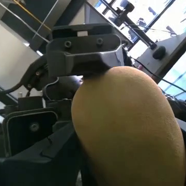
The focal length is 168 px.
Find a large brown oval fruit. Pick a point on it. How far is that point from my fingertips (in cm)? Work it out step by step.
Where the fingertips would meet: pixel (128, 121), depth ≈ 10.9 cm
Large brown oval fruit: pixel (130, 124), depth ≈ 7.3 cm
Ahead = object depth - fingertip depth = 7.3 - 10.9 = -3.6 cm
Right of the fingertips ≈ -0.3 cm
Down from the fingertips ≈ -0.5 cm
Total distance = √(ahead² + right² + down²) = √((-3.6)² + (-0.3)² + (-0.5)²) = 3.6 cm
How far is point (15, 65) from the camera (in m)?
3.26
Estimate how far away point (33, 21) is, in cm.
325.2
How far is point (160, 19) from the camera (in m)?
3.37
